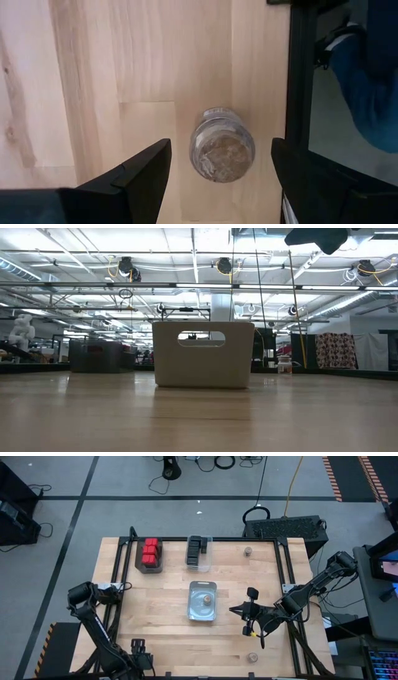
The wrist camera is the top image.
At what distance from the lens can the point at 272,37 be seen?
15.2cm

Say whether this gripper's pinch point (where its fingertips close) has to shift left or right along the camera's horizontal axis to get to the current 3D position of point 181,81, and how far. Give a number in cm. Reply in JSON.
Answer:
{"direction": "left", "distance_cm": 2.5}

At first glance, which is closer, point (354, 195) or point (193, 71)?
point (354, 195)

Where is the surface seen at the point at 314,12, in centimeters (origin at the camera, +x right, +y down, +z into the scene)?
(8.1, -7.2, 14.3)

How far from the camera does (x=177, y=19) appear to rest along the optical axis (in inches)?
5.95

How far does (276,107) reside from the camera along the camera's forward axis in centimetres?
16.2

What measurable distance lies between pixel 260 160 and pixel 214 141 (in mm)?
83

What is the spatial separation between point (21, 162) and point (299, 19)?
25.8 centimetres

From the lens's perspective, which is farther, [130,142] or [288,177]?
[130,142]

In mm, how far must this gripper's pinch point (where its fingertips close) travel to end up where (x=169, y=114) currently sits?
69

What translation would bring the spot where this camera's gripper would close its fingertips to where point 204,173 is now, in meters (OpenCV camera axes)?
(-0.008, 0.014, 0.003)

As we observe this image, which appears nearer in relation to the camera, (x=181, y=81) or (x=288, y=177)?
(x=288, y=177)

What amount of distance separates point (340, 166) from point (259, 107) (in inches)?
3.66

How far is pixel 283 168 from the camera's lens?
3.55 inches

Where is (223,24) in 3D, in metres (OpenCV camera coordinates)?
(0.017, -0.067, 0.151)

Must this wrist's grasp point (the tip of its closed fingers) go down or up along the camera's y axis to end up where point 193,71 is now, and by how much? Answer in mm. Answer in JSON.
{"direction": "up", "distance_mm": 52}

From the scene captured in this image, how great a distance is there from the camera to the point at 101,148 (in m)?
0.172

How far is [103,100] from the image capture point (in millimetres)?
164

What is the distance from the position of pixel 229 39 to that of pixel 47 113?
0.160 m

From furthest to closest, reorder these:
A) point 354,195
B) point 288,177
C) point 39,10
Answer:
point 39,10 → point 288,177 → point 354,195

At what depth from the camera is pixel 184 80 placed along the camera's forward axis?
160 mm

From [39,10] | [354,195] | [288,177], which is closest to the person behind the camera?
[354,195]

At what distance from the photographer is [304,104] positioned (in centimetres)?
15.8

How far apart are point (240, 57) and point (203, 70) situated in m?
0.031

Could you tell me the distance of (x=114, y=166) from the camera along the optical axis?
6.88 inches

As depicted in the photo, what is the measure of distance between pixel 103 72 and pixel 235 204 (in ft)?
0.522

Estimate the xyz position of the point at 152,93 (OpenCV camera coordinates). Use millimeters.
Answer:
(-38, -16, 162)
